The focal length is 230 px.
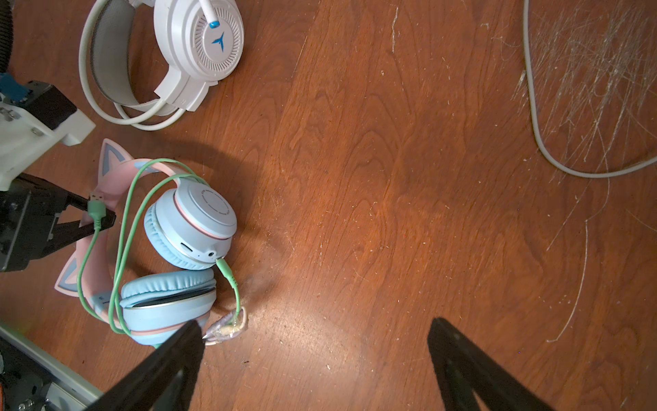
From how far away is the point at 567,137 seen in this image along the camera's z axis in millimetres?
230

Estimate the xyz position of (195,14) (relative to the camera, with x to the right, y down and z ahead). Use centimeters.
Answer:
(-11.3, -16.5, 21.9)

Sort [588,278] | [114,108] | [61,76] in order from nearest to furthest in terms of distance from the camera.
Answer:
[588,278]
[114,108]
[61,76]

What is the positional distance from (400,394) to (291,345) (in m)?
0.12

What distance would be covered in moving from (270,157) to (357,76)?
0.450 ft

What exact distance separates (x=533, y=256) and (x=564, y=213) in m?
0.05

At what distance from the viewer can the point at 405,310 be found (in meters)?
0.24

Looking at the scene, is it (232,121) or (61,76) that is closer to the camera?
(232,121)

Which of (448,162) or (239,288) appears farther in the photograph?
(239,288)

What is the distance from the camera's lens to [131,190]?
259 millimetres

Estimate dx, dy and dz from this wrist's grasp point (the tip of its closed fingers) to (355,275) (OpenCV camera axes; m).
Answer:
(0.045, 0.027, 0.161)

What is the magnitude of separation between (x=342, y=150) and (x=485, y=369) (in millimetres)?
226

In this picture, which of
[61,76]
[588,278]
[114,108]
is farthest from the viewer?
[61,76]

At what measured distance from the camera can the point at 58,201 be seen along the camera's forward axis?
0.21 metres

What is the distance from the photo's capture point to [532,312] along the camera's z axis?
0.731ft

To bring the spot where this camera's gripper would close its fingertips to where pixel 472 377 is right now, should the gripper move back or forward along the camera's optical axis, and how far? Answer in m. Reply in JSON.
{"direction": "back", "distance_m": 0.022}

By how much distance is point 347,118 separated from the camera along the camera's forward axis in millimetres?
271

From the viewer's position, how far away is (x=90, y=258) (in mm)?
264

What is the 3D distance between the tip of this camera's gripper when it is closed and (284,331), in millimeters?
195

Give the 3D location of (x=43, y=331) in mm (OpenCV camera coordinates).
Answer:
(-380, 173, 324)

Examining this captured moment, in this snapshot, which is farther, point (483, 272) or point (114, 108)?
point (114, 108)

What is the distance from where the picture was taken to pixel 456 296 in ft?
0.77

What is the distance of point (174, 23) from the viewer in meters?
0.22

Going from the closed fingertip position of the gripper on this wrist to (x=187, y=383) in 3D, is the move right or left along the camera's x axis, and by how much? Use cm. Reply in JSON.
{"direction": "left", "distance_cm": 4.4}

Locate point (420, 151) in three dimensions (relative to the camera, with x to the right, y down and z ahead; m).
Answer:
(0.116, -0.051, 0.254)

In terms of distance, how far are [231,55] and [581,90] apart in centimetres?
37.3

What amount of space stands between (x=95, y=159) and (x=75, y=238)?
12.7 centimetres
